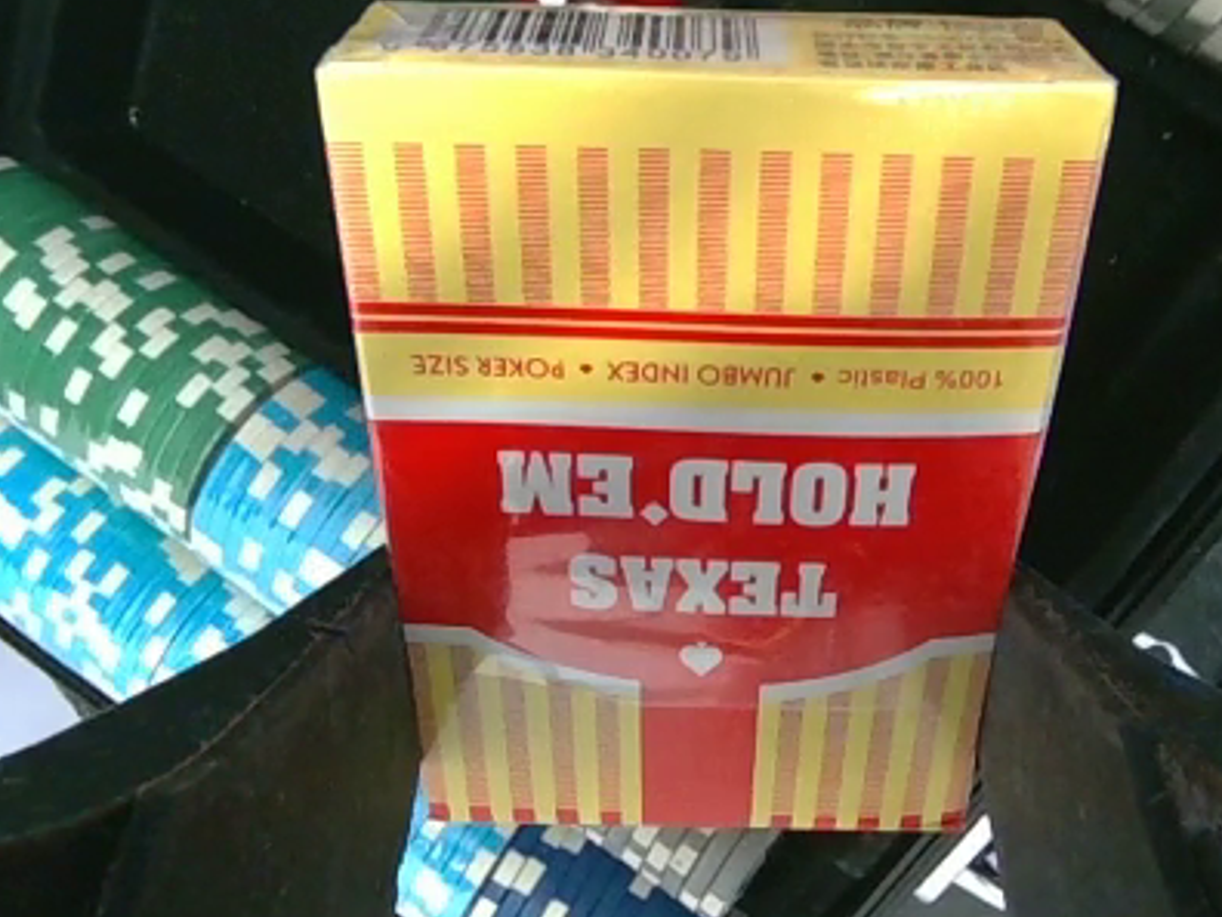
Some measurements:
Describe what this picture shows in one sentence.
A red and yellow Texas Hold'em playing card box, seen upside down, sits between dark gripper fingers above a black case with rows of green, blue and other poker chips.

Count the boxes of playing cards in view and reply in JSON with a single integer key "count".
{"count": 1}

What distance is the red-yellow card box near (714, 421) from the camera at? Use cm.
11.4 cm

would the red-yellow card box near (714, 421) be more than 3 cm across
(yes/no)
Yes

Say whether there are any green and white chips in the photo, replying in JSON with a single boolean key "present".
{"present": true}

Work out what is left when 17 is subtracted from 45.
28 is left

